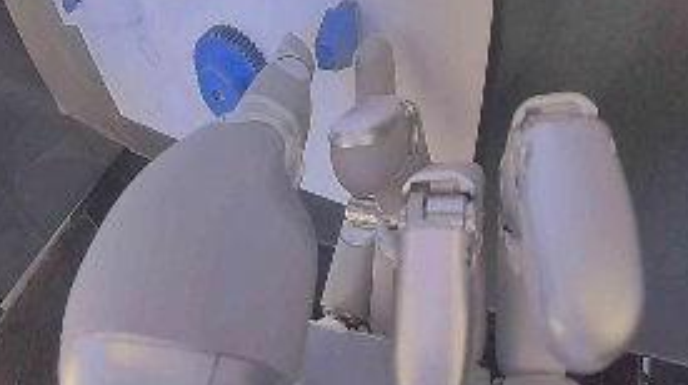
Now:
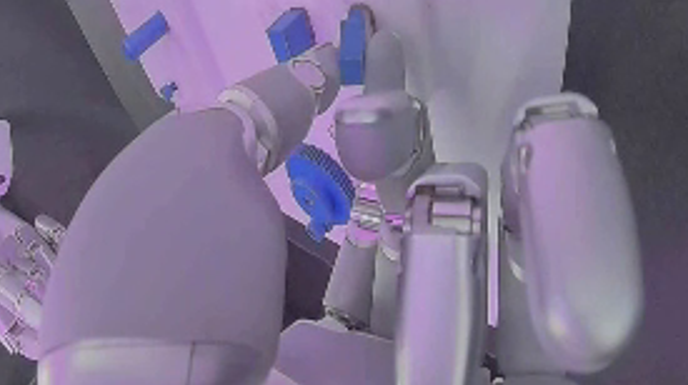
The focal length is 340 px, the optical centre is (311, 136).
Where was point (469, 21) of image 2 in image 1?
out of view
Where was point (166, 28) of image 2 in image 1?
out of view
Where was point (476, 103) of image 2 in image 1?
out of view
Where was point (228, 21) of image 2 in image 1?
out of view
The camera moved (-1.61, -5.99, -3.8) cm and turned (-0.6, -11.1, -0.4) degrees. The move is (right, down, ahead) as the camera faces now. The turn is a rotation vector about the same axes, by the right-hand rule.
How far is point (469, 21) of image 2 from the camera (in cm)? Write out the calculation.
Same point in image 1: out of view, so can't triangulate
Depth by eye: about 11.3 cm
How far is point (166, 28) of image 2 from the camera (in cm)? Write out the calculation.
Same point in image 1: out of view, so can't triangulate
Depth by eye: about 24.8 cm
